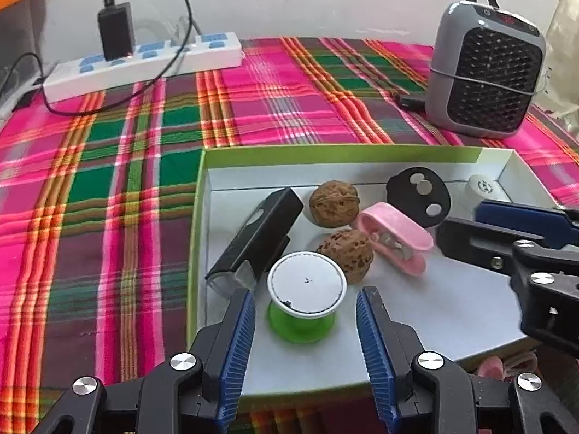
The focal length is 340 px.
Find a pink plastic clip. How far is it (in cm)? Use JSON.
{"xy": [397, 237], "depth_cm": 17.8}
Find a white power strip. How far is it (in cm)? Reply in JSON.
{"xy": [87, 75], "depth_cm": 31.1}
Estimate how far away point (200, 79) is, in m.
0.347
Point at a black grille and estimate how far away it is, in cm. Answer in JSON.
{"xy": [491, 57], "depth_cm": 24.6}
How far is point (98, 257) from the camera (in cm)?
17.8
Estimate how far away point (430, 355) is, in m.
0.077
